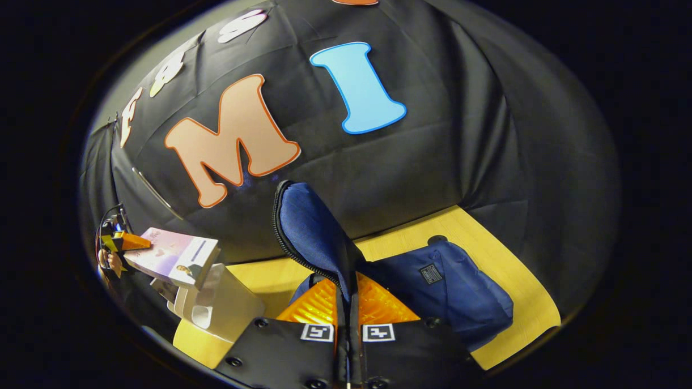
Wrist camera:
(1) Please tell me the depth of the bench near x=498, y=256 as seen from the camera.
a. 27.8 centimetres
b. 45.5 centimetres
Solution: a
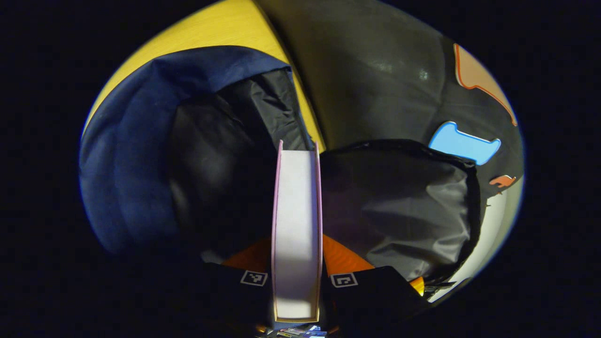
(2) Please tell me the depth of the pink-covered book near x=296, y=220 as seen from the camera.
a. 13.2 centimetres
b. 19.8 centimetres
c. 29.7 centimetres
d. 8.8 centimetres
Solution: d
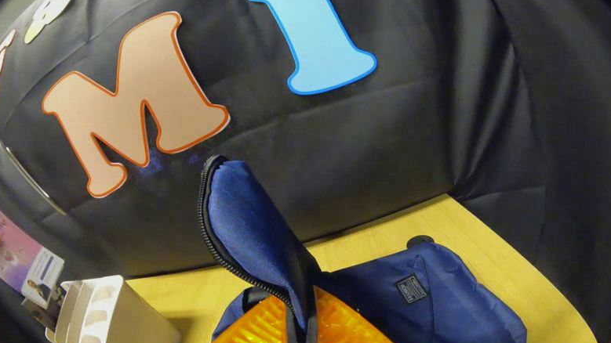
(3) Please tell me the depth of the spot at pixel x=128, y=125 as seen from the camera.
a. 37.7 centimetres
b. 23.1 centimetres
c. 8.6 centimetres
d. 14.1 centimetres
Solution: a
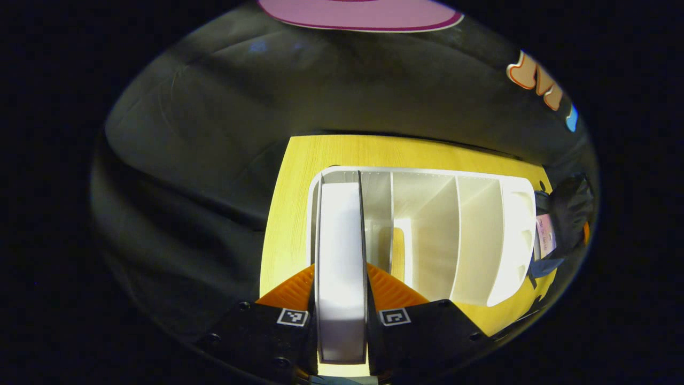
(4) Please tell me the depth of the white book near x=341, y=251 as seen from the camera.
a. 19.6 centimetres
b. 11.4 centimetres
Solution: b
